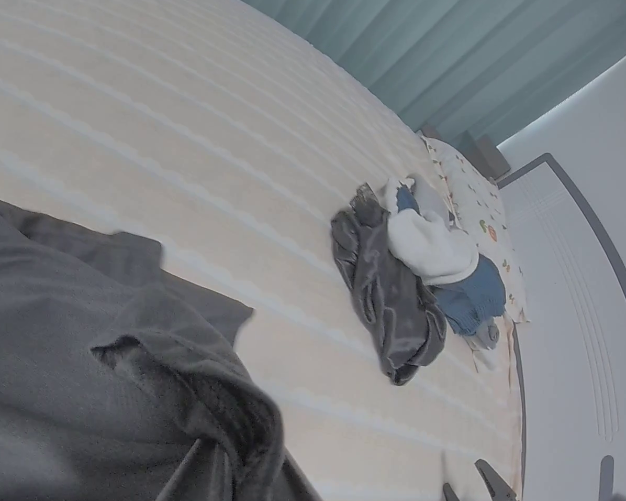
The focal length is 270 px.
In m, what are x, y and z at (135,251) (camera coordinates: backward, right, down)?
(-0.176, -0.133, -0.002)

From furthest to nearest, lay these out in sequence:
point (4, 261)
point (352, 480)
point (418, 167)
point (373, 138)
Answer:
point (418, 167), point (373, 138), point (352, 480), point (4, 261)

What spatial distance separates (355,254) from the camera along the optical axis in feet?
1.137

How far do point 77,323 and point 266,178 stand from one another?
26.7 centimetres

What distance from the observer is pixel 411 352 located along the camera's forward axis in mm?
323

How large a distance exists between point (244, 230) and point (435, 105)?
1.544m

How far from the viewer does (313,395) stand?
23.6 cm

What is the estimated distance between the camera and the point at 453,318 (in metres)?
0.508

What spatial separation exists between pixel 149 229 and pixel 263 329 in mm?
135

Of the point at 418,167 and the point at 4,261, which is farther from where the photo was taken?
the point at 418,167

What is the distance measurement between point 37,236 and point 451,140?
6.103ft

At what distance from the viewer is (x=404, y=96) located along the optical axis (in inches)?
53.58

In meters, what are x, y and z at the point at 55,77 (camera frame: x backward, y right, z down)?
(-0.200, -0.279, -0.223)

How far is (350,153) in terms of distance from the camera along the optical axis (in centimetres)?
55.0

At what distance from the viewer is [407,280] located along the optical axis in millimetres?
357

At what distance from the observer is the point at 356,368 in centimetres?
29.0

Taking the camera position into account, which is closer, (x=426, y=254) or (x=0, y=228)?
(x=0, y=228)

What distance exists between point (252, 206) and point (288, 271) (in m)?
0.083

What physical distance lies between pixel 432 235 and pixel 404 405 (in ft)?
0.738

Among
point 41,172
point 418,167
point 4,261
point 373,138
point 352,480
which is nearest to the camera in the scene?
point 4,261

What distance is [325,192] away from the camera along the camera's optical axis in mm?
411

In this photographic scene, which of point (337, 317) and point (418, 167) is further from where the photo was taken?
point (418, 167)

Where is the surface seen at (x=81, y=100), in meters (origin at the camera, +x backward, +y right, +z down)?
(-0.212, -0.238, -0.180)
